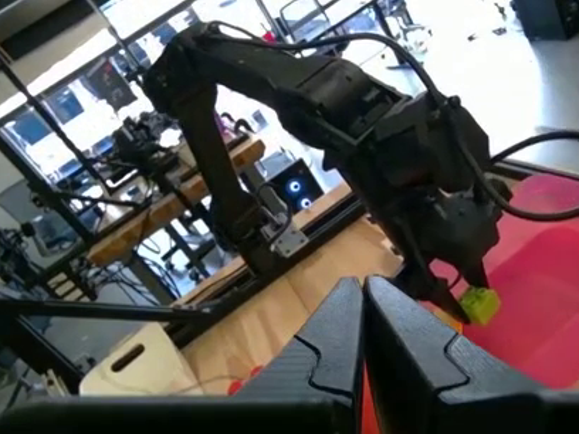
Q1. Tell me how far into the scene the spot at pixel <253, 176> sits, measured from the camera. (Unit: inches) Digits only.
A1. 72.6

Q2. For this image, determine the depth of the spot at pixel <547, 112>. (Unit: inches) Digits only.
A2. 104.5

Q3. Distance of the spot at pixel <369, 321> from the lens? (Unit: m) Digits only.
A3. 0.090

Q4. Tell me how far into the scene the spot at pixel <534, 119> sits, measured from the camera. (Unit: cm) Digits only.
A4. 267.7

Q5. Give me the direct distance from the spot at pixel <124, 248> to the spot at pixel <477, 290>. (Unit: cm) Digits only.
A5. 153.3

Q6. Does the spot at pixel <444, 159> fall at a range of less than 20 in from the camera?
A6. Yes

